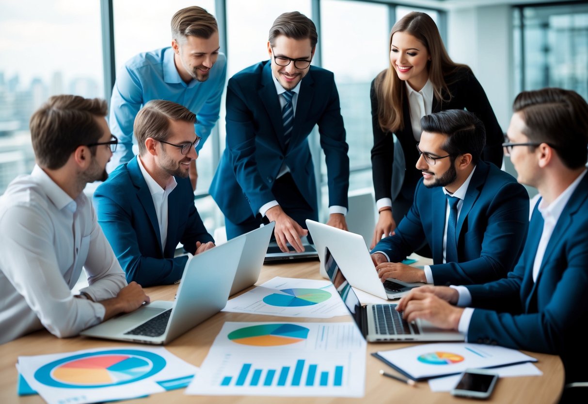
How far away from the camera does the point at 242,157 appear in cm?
289

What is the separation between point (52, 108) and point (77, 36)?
8.31 ft

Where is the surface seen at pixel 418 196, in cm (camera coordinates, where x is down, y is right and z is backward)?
(-3, 56, -267)

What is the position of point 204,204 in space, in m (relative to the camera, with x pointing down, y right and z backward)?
(0.02, -0.80, -5.31)

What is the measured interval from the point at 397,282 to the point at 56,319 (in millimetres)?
1161

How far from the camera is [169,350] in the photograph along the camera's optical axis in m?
1.63

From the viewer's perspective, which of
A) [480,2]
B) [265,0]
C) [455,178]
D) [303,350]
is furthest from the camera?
[480,2]

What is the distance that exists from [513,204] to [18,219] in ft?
5.78

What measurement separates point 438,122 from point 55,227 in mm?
1538

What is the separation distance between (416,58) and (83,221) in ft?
5.64

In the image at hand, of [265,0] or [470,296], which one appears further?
[265,0]

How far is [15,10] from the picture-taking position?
3.70m

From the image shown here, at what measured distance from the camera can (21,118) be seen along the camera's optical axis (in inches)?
151

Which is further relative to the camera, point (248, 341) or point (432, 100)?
point (432, 100)

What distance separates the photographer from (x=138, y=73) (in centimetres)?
300

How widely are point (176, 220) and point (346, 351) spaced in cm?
122

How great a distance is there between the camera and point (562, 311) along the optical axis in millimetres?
1552

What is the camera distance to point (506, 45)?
827cm

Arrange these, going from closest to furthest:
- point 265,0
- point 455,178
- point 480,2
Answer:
point 455,178 < point 265,0 < point 480,2

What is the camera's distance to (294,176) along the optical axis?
3137 mm

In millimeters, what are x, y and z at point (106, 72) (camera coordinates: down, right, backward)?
(-912, -1321, -4195)

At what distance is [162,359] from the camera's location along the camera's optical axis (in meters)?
1.57

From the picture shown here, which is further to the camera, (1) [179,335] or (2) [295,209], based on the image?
(2) [295,209]
